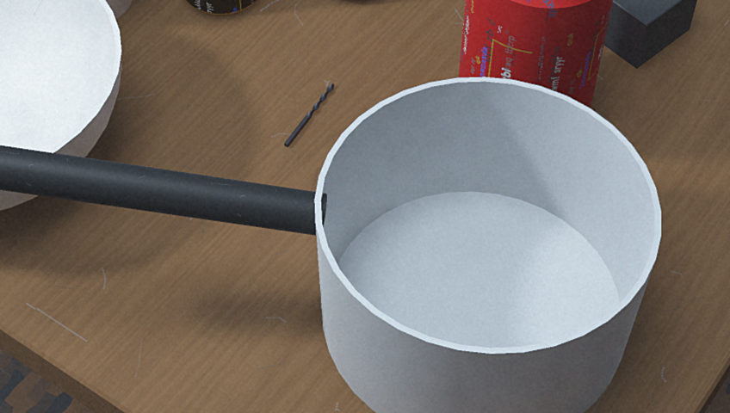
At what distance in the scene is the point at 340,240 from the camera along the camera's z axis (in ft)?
2.615

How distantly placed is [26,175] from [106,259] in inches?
4.85

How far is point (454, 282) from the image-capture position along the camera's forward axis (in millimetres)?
800

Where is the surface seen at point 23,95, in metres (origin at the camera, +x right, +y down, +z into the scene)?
(-0.205, -0.067, 0.878)

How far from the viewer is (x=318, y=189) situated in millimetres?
723

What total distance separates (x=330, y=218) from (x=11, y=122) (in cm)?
22.4

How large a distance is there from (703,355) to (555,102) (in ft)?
0.514

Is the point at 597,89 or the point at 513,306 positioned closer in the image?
the point at 513,306

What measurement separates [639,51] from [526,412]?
0.903 ft

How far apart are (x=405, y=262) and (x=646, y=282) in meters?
0.154

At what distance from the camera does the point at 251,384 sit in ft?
2.509

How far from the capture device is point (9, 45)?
0.884 meters

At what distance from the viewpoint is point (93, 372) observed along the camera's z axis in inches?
30.23

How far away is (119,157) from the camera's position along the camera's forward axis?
0.856m

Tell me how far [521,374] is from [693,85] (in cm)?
29.0

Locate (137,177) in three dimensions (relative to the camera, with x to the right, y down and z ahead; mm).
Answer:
(-110, -14, 706)

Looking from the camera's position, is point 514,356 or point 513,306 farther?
point 513,306

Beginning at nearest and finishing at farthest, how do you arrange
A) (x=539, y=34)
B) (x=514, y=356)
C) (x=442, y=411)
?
(x=514, y=356) → (x=442, y=411) → (x=539, y=34)

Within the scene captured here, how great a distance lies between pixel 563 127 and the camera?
776 mm

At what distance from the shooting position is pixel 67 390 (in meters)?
0.787

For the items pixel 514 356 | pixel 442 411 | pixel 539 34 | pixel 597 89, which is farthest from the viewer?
pixel 597 89

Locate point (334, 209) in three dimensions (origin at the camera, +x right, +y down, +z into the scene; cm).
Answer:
(-1.6, 0.2, 76.7)

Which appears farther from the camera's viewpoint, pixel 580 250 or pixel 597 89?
pixel 597 89
